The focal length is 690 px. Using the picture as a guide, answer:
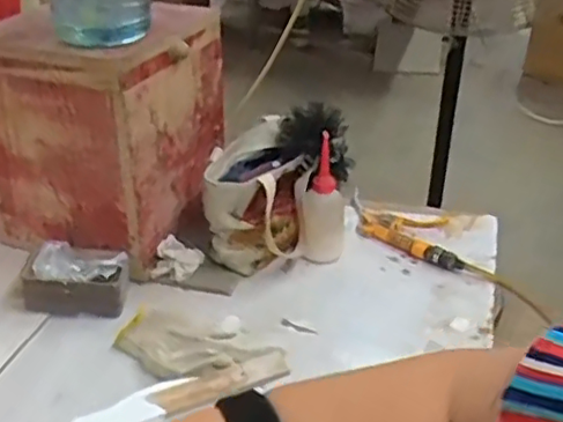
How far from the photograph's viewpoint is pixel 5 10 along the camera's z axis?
103.3 centimetres

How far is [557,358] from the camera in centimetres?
25.7

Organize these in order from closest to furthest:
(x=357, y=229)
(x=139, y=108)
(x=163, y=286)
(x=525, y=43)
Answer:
(x=139, y=108) < (x=163, y=286) < (x=357, y=229) < (x=525, y=43)

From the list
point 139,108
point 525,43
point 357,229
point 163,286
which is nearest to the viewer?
point 139,108

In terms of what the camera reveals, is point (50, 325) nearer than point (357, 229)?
Yes

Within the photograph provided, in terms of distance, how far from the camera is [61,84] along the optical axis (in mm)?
802

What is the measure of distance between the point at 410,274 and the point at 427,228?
11.0cm

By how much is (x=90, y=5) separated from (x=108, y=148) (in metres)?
0.17

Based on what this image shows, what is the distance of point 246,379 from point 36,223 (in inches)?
18.14

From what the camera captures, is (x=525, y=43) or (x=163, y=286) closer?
(x=163, y=286)

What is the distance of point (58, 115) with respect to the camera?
0.83m

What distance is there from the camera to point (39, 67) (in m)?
0.79

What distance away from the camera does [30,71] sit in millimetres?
798

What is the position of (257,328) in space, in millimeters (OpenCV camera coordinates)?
(-29, 142, 827)

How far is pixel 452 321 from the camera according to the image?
83.0cm

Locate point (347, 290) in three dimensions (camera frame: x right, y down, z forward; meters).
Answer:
(0.086, 0.105, 0.909)

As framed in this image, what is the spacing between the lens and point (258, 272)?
3.038 ft

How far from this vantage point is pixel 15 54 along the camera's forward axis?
81.5 centimetres

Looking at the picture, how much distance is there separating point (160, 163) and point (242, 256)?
0.542 ft

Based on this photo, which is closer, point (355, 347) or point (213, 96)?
point (355, 347)

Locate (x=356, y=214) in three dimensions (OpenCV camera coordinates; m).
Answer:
(0.115, 0.005, 1.065)

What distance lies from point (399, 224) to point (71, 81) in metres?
0.50

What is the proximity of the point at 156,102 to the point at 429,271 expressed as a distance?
422 millimetres
